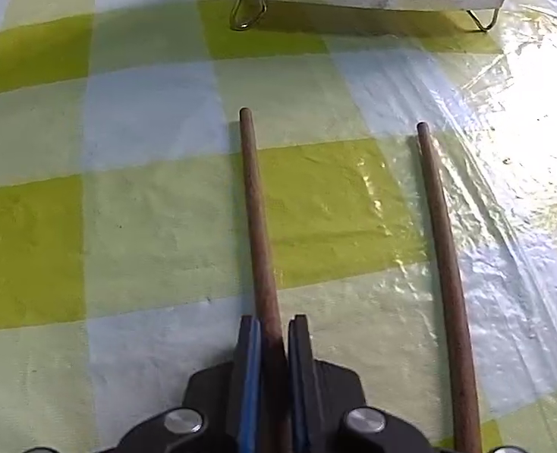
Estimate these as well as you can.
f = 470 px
How far does the point at <347, 334> lie from the point of view of this shot? Round it. Tell me briefly.
Estimated at 14cm.
Tell me the distance between the camera and the point at <187, 331>. Round it. Answer in a sentence.
The depth is 13cm.
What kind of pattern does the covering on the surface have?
Large checks
How much is the distance from the point at <187, 331> to the chopsticks at <257, 203>? Round it. Tell me briefly.
5cm or so.
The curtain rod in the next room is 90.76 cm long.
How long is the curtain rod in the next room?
90.76 cm
If I'm looking through this camera, how far away is the point at <418, 52>? Round it. Answer in a sentence.
The depth is 23cm.
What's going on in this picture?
A dark gripper is positioned over one of two slender brown sticks lying on a shiny green and pale covering, with part of a white object on wire supports at the top.
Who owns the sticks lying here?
I can't tell who owns them from the photo.
